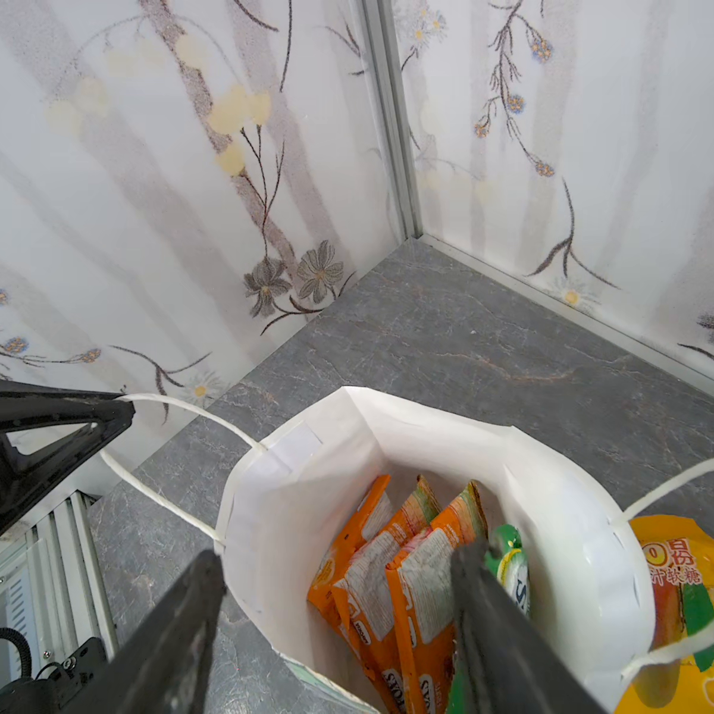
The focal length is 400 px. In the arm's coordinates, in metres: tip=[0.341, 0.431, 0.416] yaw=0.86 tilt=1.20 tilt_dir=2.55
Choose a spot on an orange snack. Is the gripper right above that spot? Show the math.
Orange snack: at (373, 511)
Where the gripper would land: (451, 691)
Gap right in the image ≈ -0.030 m
Gap up in the image ≈ 0.099 m
Image right, in the arm's axes = (cos(yaw), sin(yaw)) = (cos(0.86), sin(0.86)) = (0.652, 0.758)
Image up, in the arm's axes = (-sin(yaw), cos(yaw)) = (-0.758, 0.652)
Move = gap right · image right + gap up · image up = -0.030 · (0.652, 0.758) + 0.099 · (-0.758, 0.652) = (-0.095, 0.042) m
Goal = tip + move = (0.341, 0.431) + (-0.095, 0.042) = (0.246, 0.473) m
Distance to move = √((-0.095)² + 0.042²) = 0.104 m
Lined up (within 0.02 m)? 0.104 ≥ 0.02, so no
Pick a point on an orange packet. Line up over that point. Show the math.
Orange packet: at (362, 598)
Where the gripper would land: (451, 691)
Gap right in the image ≈ -0.044 m
Gap up in the image ≈ 0.042 m
Image right, in the arm's axes = (cos(yaw), sin(yaw)) = (cos(0.86), sin(0.86)) = (0.652, 0.758)
Image up, in the arm's axes = (-sin(yaw), cos(yaw)) = (-0.758, 0.652)
Move = gap right · image right + gap up · image up = -0.044 · (0.652, 0.758) + 0.042 · (-0.758, 0.652) = (-0.061, -0.006) m
Goal = tip + move = (0.341, 0.431) + (-0.061, -0.006) = (0.280, 0.425) m
Distance to move = √((-0.061)² + (-0.006)²) = 0.061 m
Lined up before moving (within 0.02 m)? 0.061 ≥ 0.02, so no
